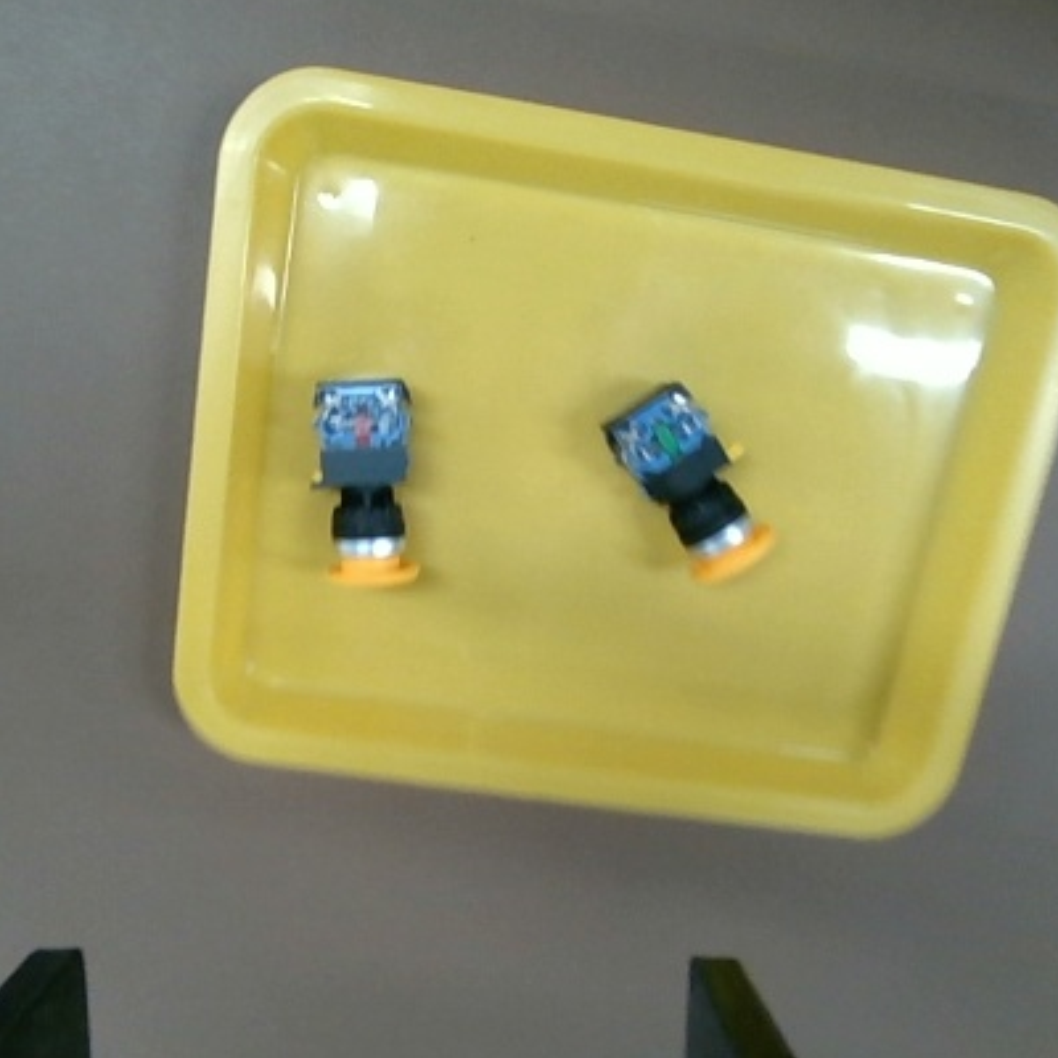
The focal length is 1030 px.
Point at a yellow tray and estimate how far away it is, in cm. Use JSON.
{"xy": [538, 765], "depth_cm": 43.9}
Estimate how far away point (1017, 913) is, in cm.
48.8
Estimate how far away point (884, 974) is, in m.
0.494
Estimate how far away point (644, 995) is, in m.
0.491
